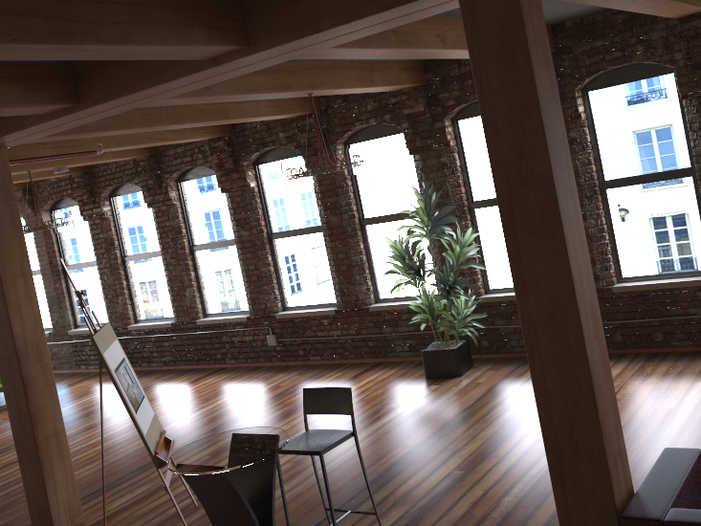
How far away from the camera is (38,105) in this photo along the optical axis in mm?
5077

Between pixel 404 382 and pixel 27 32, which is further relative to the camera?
pixel 404 382

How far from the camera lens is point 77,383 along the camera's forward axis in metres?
12.7

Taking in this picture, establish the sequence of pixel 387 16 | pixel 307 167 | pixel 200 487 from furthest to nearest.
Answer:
pixel 307 167 > pixel 200 487 > pixel 387 16

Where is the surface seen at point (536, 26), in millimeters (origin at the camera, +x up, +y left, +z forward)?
(1111, -873, 3975)

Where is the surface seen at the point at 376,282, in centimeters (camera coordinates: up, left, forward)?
(-24, -31, 1048)

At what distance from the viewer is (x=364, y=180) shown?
10308 mm

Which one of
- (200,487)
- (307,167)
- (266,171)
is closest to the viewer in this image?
(200,487)

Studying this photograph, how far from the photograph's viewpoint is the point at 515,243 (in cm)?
408

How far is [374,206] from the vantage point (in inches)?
406

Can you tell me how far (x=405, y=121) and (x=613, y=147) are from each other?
2273 mm

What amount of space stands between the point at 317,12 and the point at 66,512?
4565 millimetres

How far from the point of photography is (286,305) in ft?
37.1

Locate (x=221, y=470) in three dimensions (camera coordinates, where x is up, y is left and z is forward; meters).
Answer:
(-1.11, 0.70, 4.59)

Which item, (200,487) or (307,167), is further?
(307,167)

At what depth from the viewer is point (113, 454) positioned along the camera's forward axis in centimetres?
861

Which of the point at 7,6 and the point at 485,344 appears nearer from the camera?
the point at 7,6

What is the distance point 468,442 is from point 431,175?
3514 mm

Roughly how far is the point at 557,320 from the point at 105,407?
8.02m

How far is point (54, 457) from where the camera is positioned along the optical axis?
6.66m

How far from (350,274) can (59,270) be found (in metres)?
5.73

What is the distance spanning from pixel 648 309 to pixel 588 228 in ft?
3.21

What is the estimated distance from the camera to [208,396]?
10.3m
